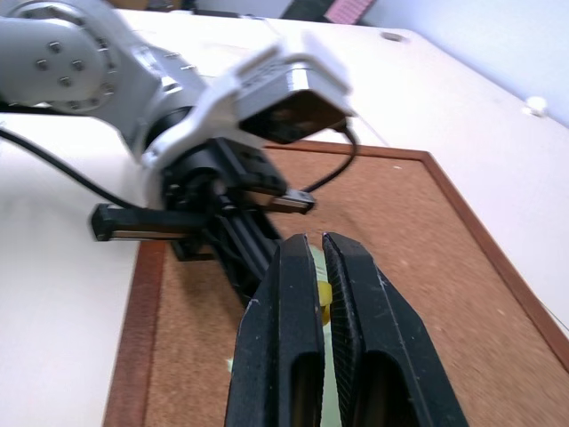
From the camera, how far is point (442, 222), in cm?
Approx. 30.9 centimeters.
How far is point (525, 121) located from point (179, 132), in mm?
Approx. 611 millimeters.
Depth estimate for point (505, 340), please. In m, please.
Approx. 0.232 meters.
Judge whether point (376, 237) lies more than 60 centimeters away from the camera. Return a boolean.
False
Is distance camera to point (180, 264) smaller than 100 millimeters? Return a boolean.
False
